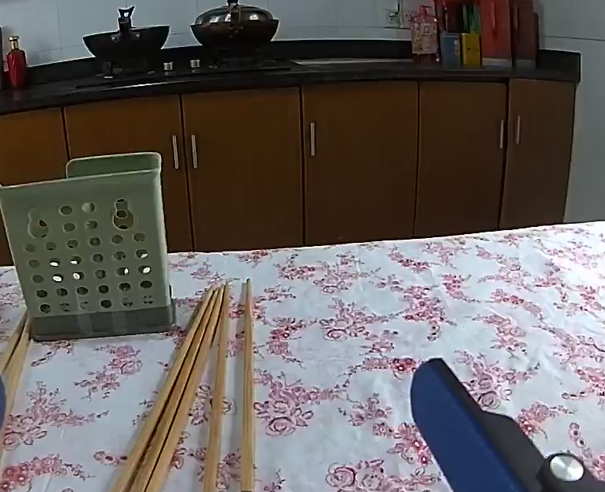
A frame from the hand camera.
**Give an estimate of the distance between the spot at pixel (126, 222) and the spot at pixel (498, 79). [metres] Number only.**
1.656

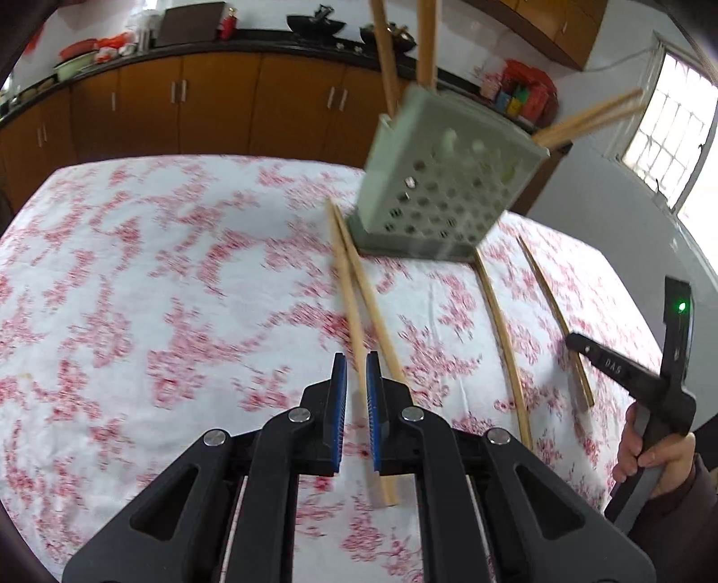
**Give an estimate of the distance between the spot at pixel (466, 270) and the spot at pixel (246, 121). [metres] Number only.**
1.278

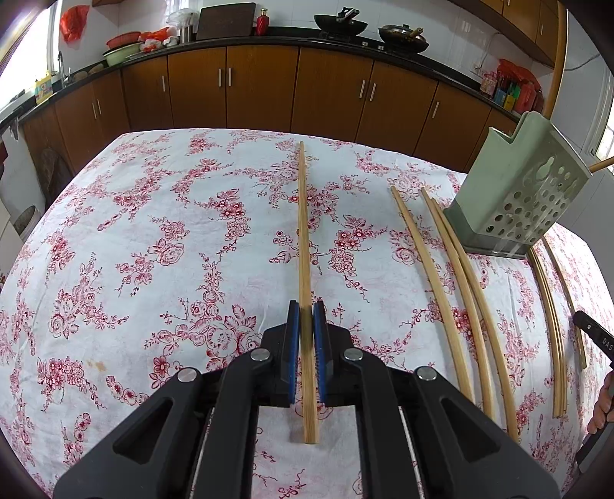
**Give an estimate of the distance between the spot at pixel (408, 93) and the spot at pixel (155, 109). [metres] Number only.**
1.500

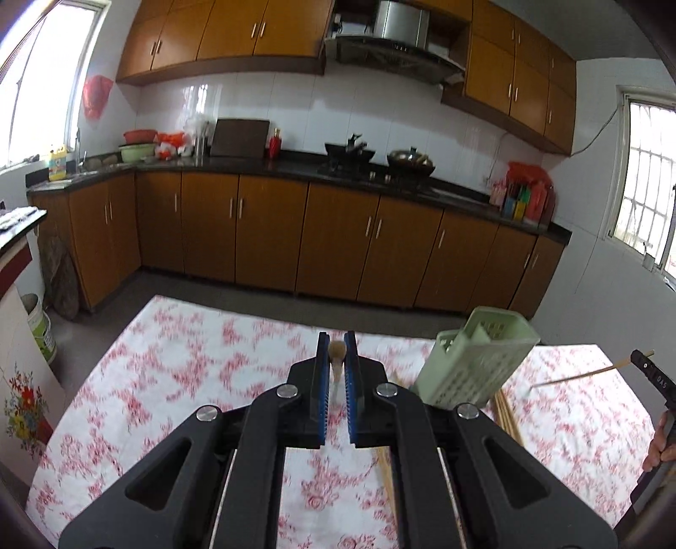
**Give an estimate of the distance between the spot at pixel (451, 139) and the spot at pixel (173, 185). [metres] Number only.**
1.948

